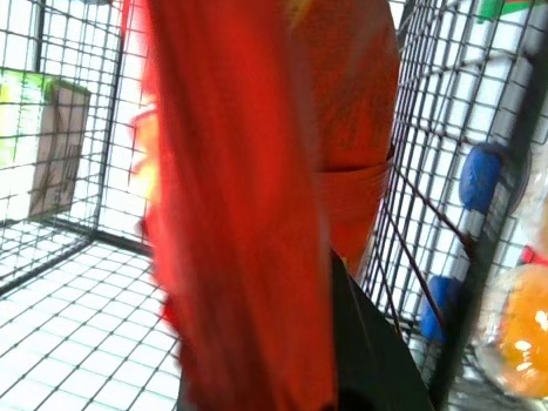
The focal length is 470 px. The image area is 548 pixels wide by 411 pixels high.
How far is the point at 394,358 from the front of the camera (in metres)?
0.071

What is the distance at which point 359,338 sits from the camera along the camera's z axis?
0.235 feet

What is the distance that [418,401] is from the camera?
6.8cm

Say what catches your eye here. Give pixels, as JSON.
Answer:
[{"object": "red bag", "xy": [259, 179]}]

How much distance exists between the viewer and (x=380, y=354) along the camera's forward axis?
0.071m
